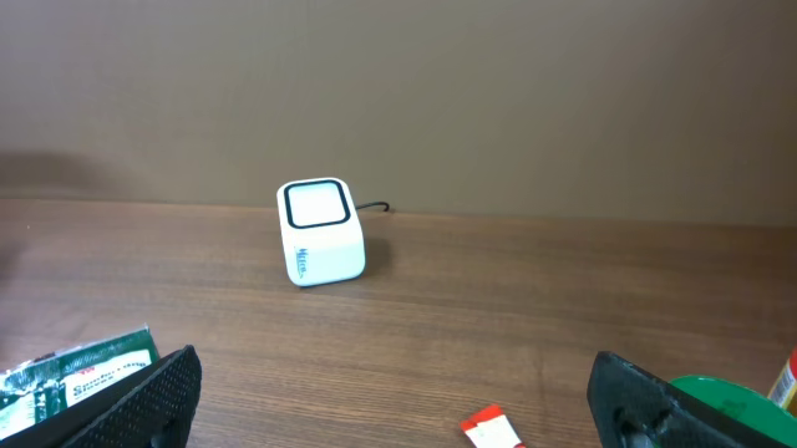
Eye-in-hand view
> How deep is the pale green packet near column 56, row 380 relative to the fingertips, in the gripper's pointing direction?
0.167 meters
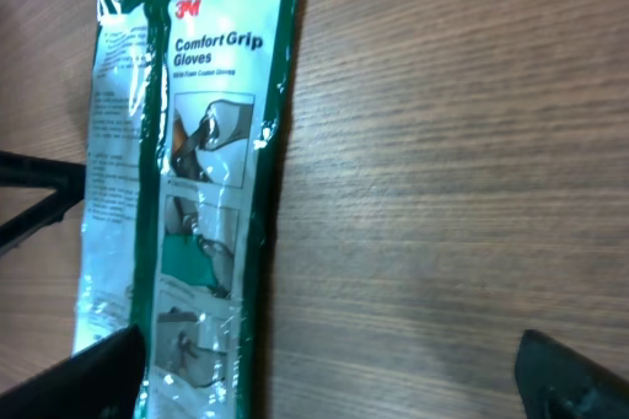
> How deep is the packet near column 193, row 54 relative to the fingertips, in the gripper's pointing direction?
0.118 meters
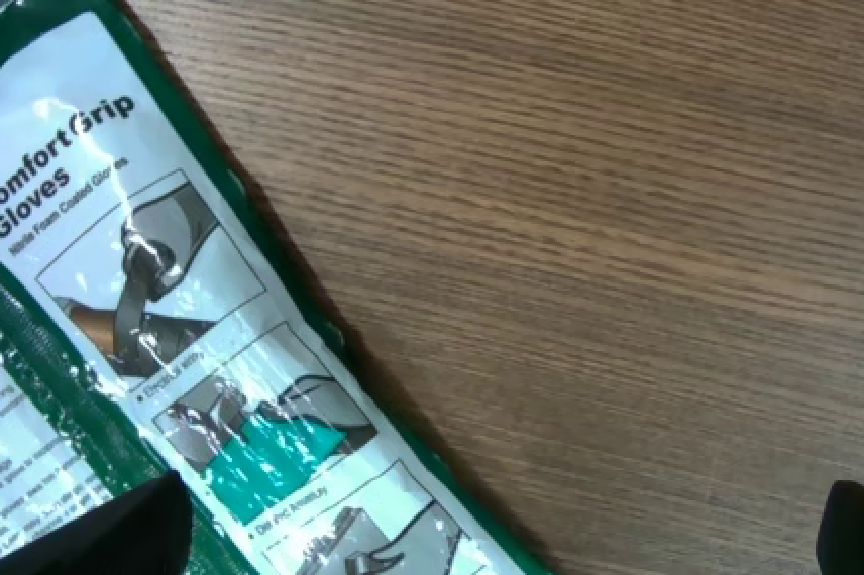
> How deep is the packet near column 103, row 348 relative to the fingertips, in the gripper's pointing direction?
0.076 meters
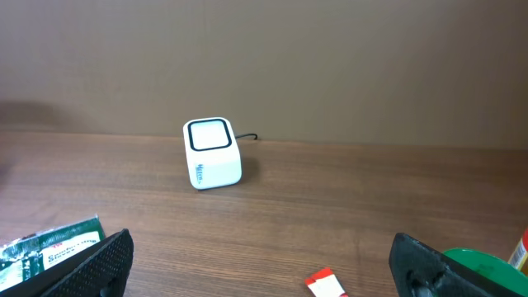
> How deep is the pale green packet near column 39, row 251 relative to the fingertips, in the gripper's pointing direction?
0.167 meters
